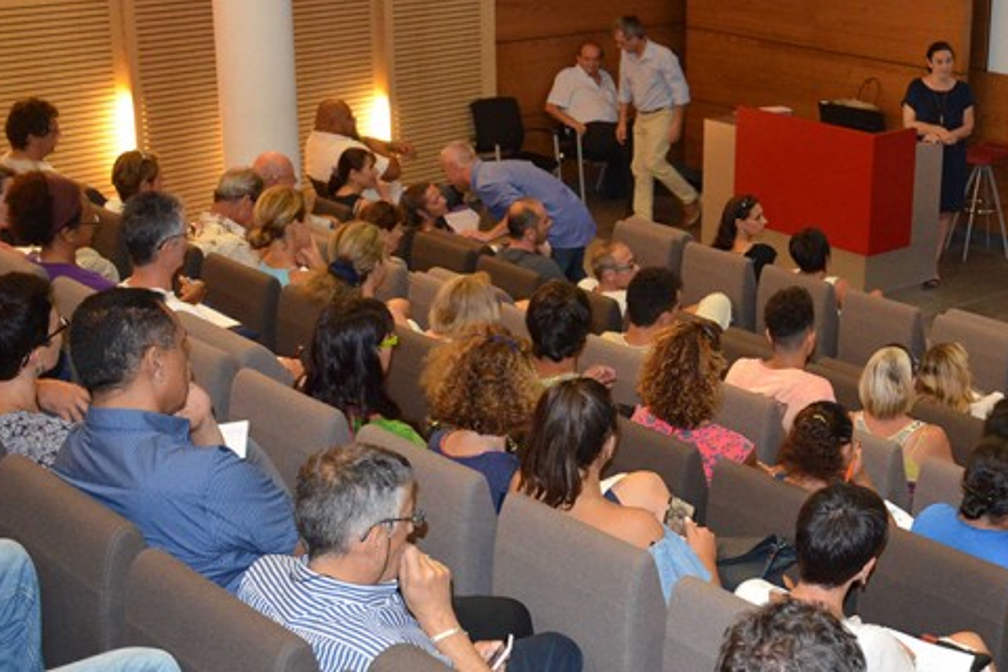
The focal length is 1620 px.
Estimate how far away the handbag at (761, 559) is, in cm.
449.2
